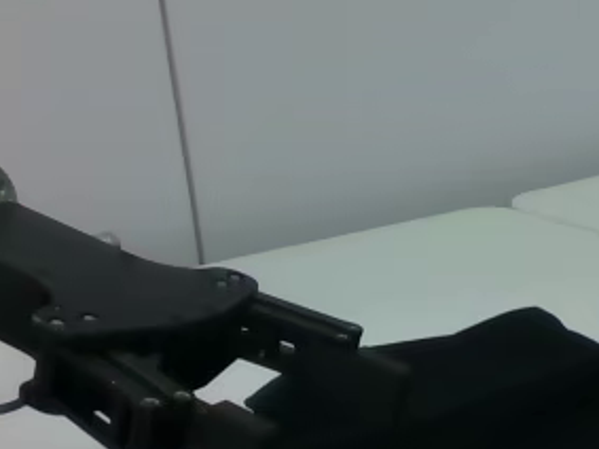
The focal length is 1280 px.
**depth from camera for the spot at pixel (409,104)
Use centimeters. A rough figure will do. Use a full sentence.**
From the look of it, the spot at pixel (409,104) is 93 cm from the camera.

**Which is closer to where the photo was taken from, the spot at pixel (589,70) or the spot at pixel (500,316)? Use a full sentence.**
Of the spot at pixel (589,70) and the spot at pixel (500,316), the lower depth value goes to the spot at pixel (500,316).

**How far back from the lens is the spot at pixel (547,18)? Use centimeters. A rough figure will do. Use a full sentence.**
The distance between the camera and the spot at pixel (547,18) comes out to 94 cm.

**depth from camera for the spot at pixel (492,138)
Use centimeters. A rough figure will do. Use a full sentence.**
The range from the camera to the spot at pixel (492,138) is 96 cm.

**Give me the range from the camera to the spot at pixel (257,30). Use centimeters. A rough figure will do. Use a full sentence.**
The distance between the camera and the spot at pixel (257,30) comes out to 88 cm.

